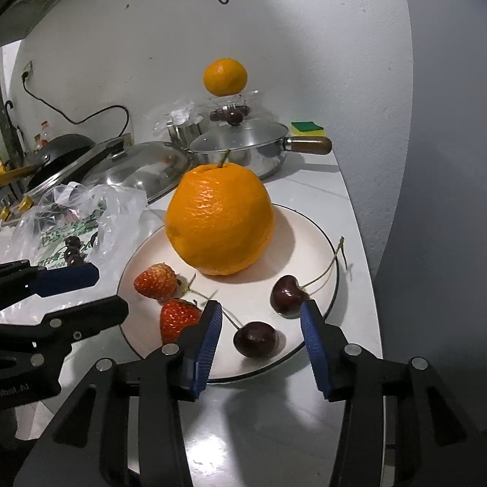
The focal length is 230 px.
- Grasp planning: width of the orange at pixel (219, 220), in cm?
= 8.3
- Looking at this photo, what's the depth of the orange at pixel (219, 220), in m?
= 0.152
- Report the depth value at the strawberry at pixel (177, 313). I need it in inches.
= 5.6
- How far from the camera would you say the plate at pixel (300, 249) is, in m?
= 0.210
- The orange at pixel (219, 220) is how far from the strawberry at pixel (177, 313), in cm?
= 6.9
